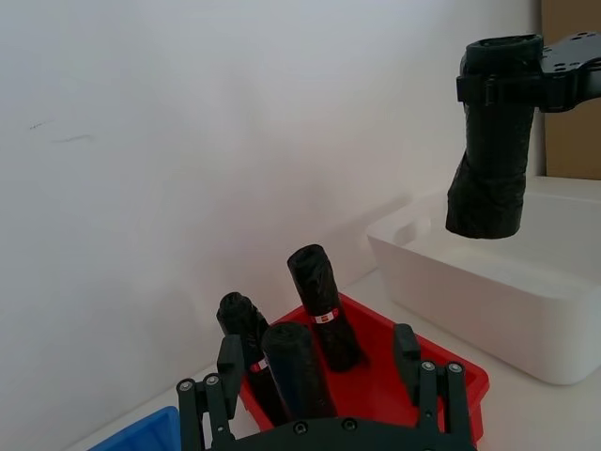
<question>Compute the norm of the vector from pixel 391,313 to pixel 193,284. Measure in millimetres.</question>
<answer>284</answer>
<question>Depth to pixel 193,284, please. Measure in millimetres.</question>
<answer>509</answer>
<question>Depth order question: does pixel 331,411 come after pixel 391,313 going away from the camera? (yes/no)</question>
<answer>no</answer>
<question>What depth would a depth sensor at the camera report for pixel 119,23, in millimetres?</question>
<answer>414</answer>
<question>Find the depth of pixel 429,355. Measure in millimetres.</question>
<answer>359</answer>
<question>Out of pixel 265,203 and pixel 222,322, which is closer in?</question>
<answer>pixel 222,322</answer>
<question>What's the straight distance from pixel 222,322 over to pixel 429,355, in millimetres?</question>
<answer>204</answer>
